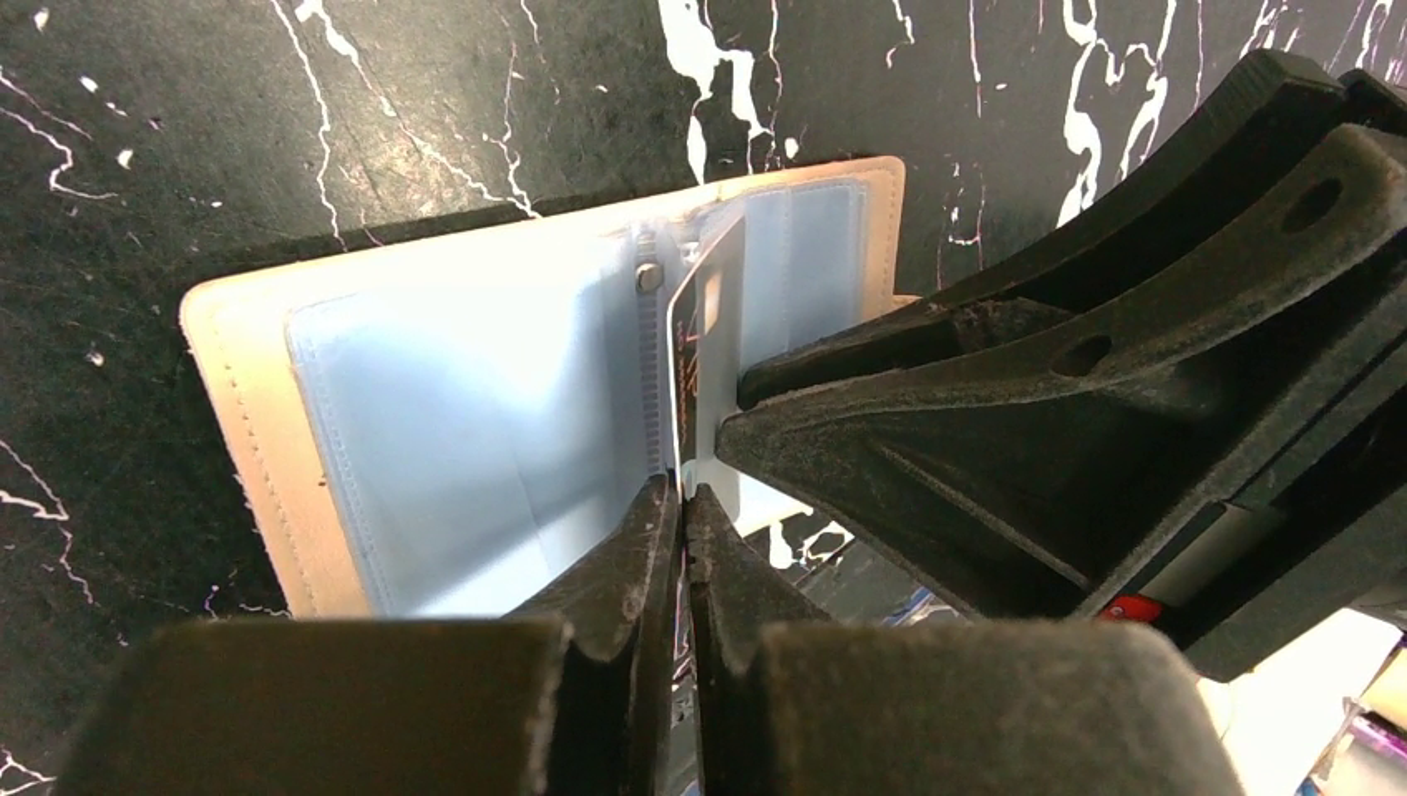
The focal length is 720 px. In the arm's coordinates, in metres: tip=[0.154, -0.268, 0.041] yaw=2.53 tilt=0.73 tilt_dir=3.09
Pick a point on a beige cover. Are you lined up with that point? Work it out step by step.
Beige cover: pixel (236, 307)
Spot straight below the gripper: (621, 443)
Error right in the picture ≈ -0.065 m
Error up in the picture ≈ 0.049 m
Picture right, in the arm's axes = (cos(yaw), sin(yaw)) = (cos(2.53), sin(2.53)) = (-0.819, 0.574)
Picture up, in the arm's axes = (-sin(yaw), cos(yaw)) = (-0.574, -0.819)
Move = error right × picture right + error up × picture up = -0.065 × (-0.819, 0.574) + 0.049 × (-0.574, -0.819) = (0.025, -0.077) m
Target = tip + move = (0.154, -0.268) + (0.025, -0.077) = (0.179, -0.345) m
Length of the move = √(0.025² + (-0.077)²) = 0.081 m
Lined up (within 0.02 m)? 0.081 ≥ 0.02, so no
